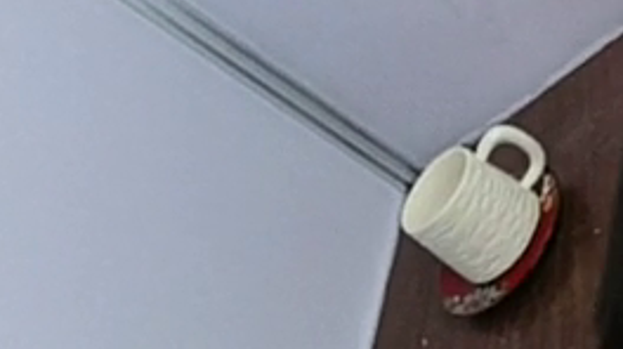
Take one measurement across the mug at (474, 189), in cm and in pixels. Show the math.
Physical size ≈ 11.3 cm
Endpoints: (437, 160), (532, 235)
Apparent size = √((532 − 437)² + (235 − 160)²) = 121 px
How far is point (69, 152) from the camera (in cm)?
76.7
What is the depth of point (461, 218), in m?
0.665
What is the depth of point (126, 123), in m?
0.829
